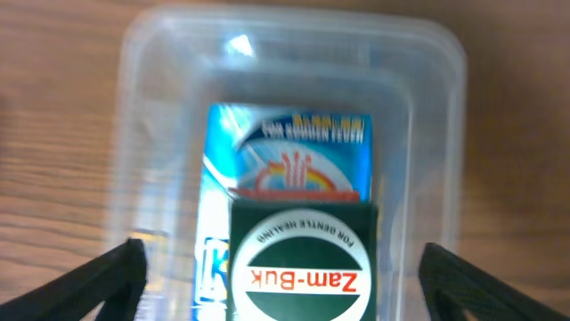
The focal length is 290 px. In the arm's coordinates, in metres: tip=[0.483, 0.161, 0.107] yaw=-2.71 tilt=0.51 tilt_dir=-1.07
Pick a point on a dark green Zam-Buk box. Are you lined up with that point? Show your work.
Dark green Zam-Buk box: pixel (301, 275)
Spot straight below the gripper: (287, 233)
Gap right in the image: about 0.007 m
Gap up in the image: about -0.021 m
Image right, in the arm's axes = (cos(yaw), sin(yaw)) = (cos(-2.71), sin(-2.71)) = (-0.908, -0.418)
Image up, in the arm's axes = (-sin(yaw), cos(yaw)) = (0.418, -0.908)
Move = gap right * image right + gap up * image up = 0.007 * (-0.908, -0.418) + (-0.021) * (0.418, -0.908) = (-0.015, 0.016) m
New position = tip + move = (0.483, 0.161) + (-0.015, 0.016) = (0.468, 0.177) m
Length of the move = sqrt((-0.015)^2 + 0.016^2) = 0.022 m
Lined up (within 0.02 m)? 0.022 >= 0.02, so no
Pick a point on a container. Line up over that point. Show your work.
Container: pixel (329, 61)
Spot straight below the gripper: (287, 233)
Gap right in the image: about 0.030 m
Gap up in the image: about 0.115 m
Image right, in the arm's axes = (cos(yaw), sin(yaw)) = (cos(-2.71), sin(-2.71)) = (-0.908, -0.418)
Image up, in the arm's axes = (-sin(yaw), cos(yaw)) = (0.418, -0.908)
Move = gap right * image right + gap up * image up = 0.030 * (-0.908, -0.418) + 0.115 * (0.418, -0.908) = (0.021, -0.117) m
New position = tip + move = (0.483, 0.161) + (0.021, -0.117) = (0.504, 0.044) m
Length of the move = sqrt(0.021^2 + (-0.117)^2) = 0.119 m
Already lined up (within 0.02 m)? 0.119 >= 0.02, so no
